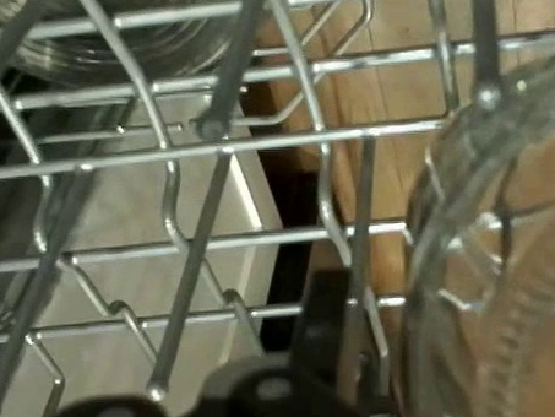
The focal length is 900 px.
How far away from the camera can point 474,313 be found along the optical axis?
0.120 m

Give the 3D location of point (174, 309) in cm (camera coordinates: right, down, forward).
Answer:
(-2.6, 2.6, 23.8)

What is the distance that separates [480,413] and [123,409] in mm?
47

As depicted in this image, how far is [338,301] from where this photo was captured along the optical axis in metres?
0.141

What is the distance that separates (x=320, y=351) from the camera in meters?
0.127

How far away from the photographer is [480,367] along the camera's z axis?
0.120 m

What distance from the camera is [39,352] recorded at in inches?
14.12

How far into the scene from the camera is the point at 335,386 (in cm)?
12.5

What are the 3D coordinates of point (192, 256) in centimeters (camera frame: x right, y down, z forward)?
(-2.3, 1.4, 25.9)

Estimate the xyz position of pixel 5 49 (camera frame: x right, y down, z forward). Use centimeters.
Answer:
(-4.6, -2.7, 16.6)

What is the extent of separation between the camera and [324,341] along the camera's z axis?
0.129 metres

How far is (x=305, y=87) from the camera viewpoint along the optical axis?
10.07 inches

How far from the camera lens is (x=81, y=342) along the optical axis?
0.386 metres
